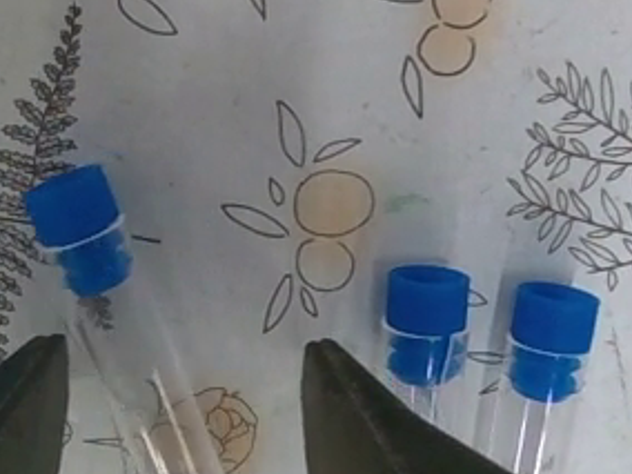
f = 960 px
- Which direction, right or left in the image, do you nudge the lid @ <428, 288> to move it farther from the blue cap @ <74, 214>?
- right
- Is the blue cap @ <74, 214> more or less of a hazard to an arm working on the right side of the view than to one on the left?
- less
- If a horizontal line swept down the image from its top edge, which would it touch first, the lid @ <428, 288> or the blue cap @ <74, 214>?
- the blue cap
